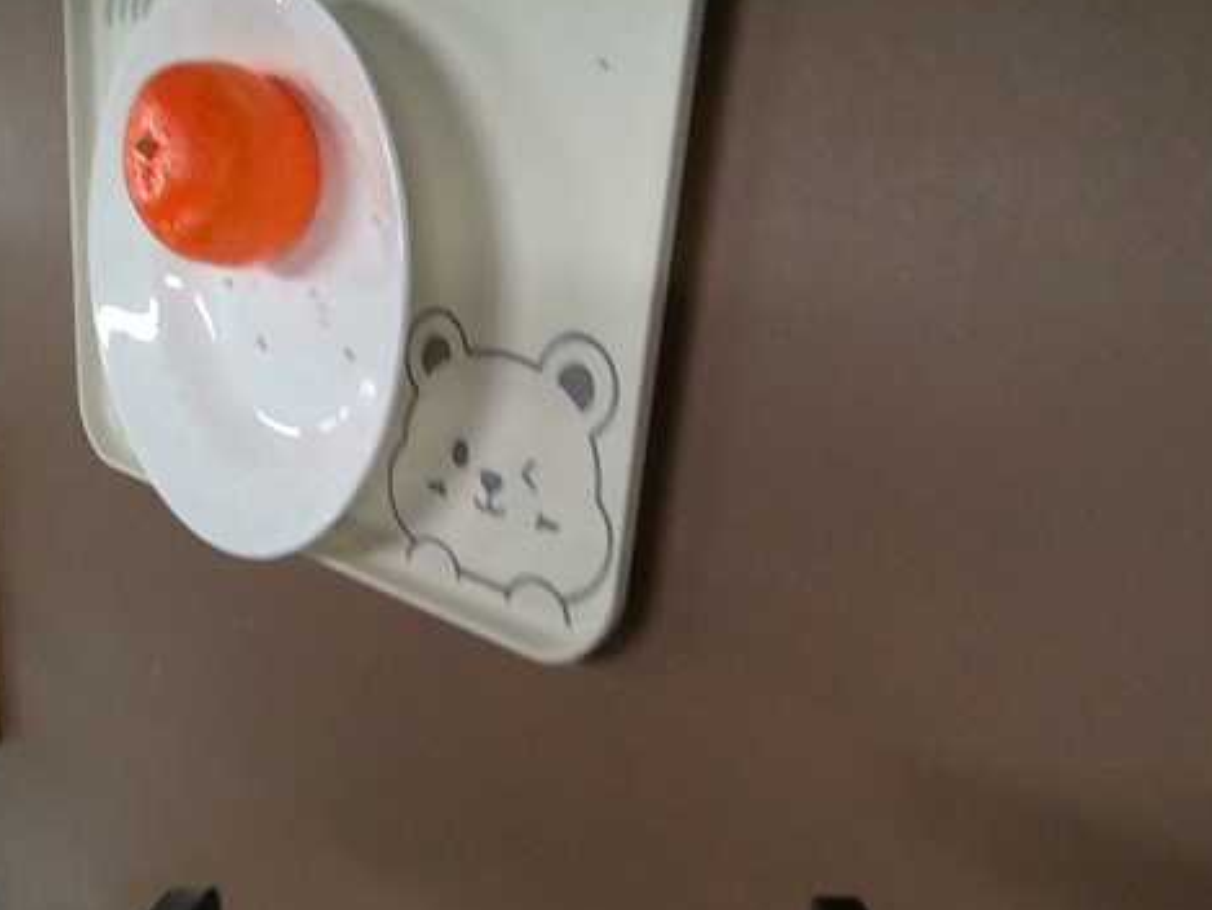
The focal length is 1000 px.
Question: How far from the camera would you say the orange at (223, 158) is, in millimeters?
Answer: 355mm.

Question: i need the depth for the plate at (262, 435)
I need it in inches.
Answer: 17.8in.

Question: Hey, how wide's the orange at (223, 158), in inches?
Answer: 2.8in.

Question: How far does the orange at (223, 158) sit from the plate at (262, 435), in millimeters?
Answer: 132mm.

